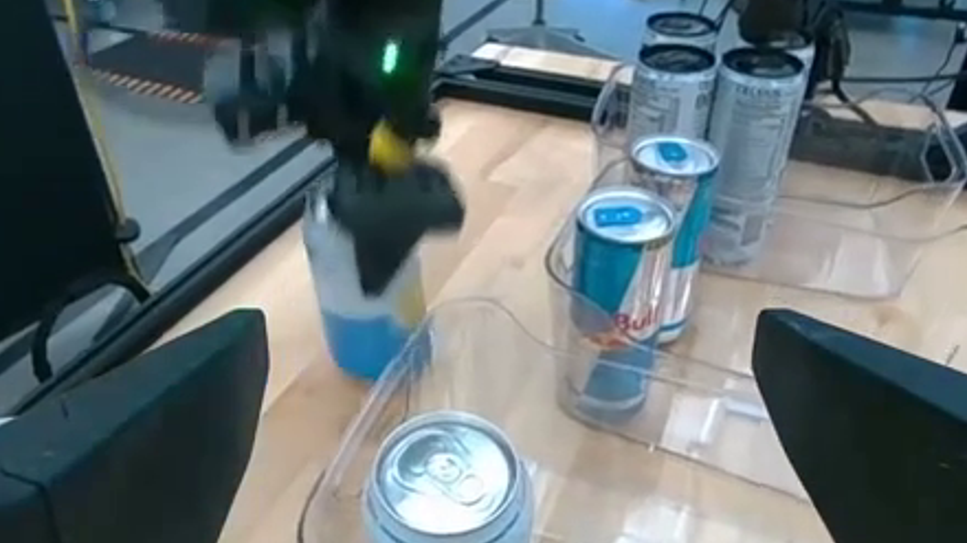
Sweeping upward from the bottom border of the picture, would the blue soda can @ (627, 218) be reached before the silver can @ (675, 71)?
yes
If the blue soda can @ (627, 218) slid straight toward the gripper, which way would it move across this image, left or right?
left
